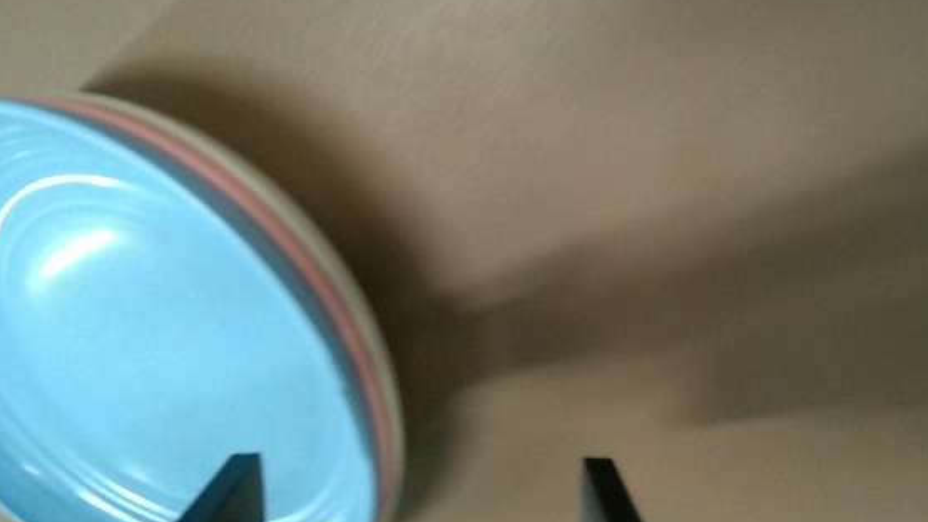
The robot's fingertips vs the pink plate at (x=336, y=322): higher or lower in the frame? lower
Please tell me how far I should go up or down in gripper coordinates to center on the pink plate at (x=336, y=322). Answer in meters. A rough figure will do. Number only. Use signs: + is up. 0.04
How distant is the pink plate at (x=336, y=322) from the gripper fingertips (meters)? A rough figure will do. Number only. 0.05
